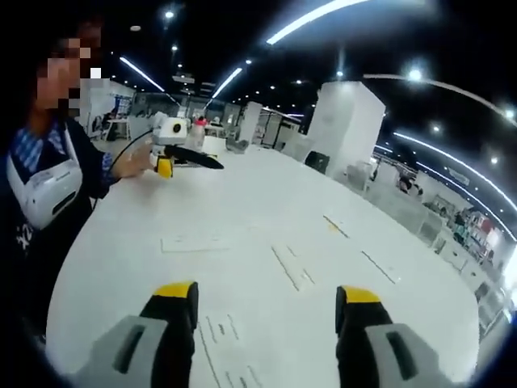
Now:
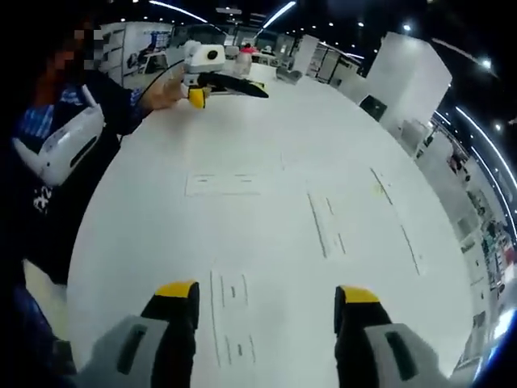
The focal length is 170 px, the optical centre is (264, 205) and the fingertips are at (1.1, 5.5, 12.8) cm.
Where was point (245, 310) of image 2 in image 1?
[237, 344]
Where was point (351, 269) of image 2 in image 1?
[324, 295]
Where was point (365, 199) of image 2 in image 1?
[322, 239]
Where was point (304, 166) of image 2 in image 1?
[264, 223]
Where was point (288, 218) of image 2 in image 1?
[257, 266]
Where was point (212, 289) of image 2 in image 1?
[201, 329]
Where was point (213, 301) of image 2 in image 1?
[204, 339]
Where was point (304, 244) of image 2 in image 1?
[275, 283]
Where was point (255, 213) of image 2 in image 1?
[228, 265]
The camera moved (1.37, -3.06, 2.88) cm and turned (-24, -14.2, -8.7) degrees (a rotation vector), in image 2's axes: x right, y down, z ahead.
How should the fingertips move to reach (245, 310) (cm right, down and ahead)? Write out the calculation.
Same point in image 1: (237, 344)
Lens distortion: too large to triangulate
Depth ≈ 13.8 cm
Right of the camera ≈ -1.9 cm
Down from the camera ≈ 9.9 cm
From the fingertips = (right, down, depth) - fingertips = (-1.9, 9.9, 13.8) - (1.1, 5.5, 12.8) = (-3.0, 4.4, 1.0) cm
Between the fingers? no
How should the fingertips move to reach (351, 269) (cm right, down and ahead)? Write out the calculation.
Same point in image 1: (324, 295)
Lens distortion: too large to triangulate
Depth ≈ 18.6 cm
Right of the camera ≈ 11.1 cm
Down from the camera ≈ 8.1 cm
From the fingertips = (right, down, depth) - fingertips = (11.1, 8.1, 18.6) - (1.1, 5.5, 12.8) = (10.0, 2.6, 5.8) cm
Between the fingers? no
